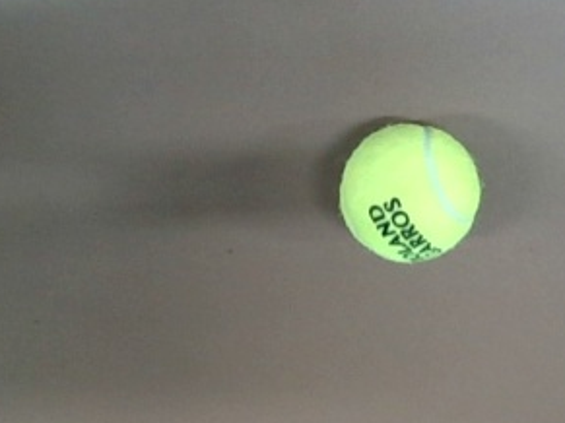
* **shallower of pixel (272, 330) and pixel (451, 0):** pixel (451, 0)
* **pixel (224, 144) camera range (centimetres):** 40.7
* **pixel (550, 142) distance from viewpoint (centimetres):** 37.8
* **pixel (232, 24) camera depth (centimetres):** 38.1
* **distance from camera to pixel (152, 121) (centimetres):** 40.8
* **camera-to-pixel (443, 96) distance (centimetres):** 37.8
